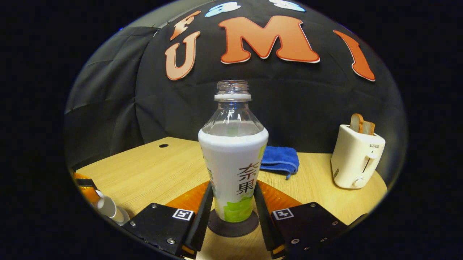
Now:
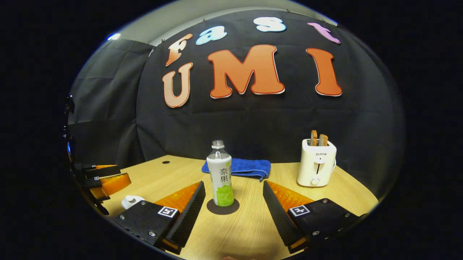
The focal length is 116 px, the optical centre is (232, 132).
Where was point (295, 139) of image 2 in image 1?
[330, 123]
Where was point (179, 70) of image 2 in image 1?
[184, 40]
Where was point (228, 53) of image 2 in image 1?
[244, 20]
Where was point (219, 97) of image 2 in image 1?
[232, 62]
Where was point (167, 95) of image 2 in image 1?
[169, 67]
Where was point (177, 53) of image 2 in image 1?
[183, 27]
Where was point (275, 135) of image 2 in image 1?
[306, 115]
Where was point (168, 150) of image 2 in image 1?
[169, 131]
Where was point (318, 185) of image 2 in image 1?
[358, 186]
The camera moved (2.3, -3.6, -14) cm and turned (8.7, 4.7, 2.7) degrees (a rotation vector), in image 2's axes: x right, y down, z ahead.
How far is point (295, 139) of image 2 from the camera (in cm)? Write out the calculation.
Match in image 1: (330, 123)
Lens distortion: too large to triangulate
Depth ≈ 45.4 cm
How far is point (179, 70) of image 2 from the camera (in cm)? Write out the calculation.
Match in image 1: (184, 40)
Lens distortion: too large to triangulate
Depth ≈ 56.0 cm
